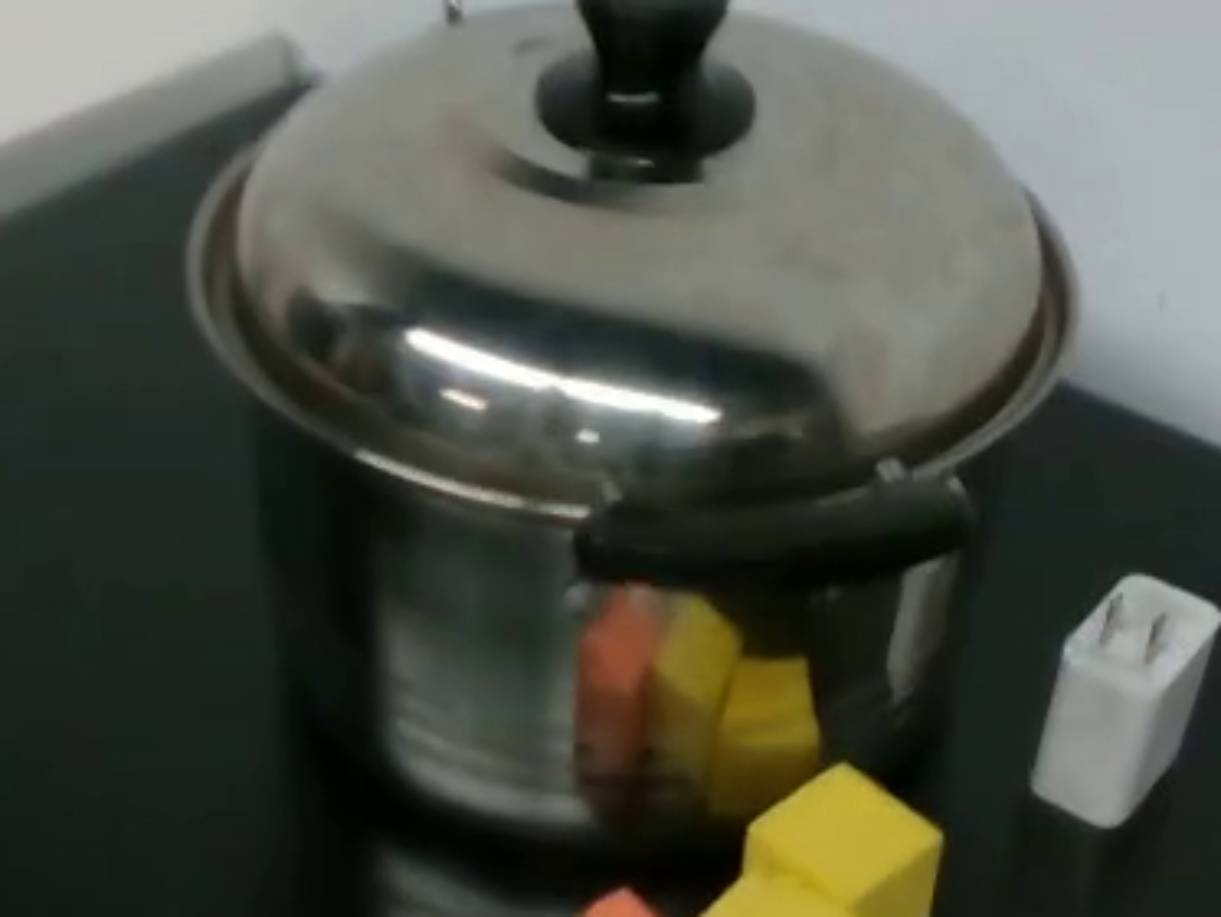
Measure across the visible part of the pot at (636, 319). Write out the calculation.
True size ≈ 22.7 cm
Edges: (378, 765), (830, 40)
Size in the image = √((830 - 378)² + (765 - 40)²) = 854 px
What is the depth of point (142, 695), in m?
0.553
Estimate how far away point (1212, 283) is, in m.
0.687
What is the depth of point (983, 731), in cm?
56.7
